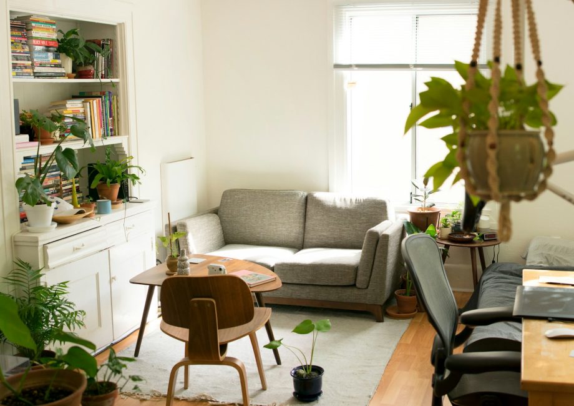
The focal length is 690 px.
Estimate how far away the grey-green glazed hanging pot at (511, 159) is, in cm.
105.0
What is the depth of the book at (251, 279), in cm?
414.5
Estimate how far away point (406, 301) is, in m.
5.14
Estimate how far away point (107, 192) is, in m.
4.73
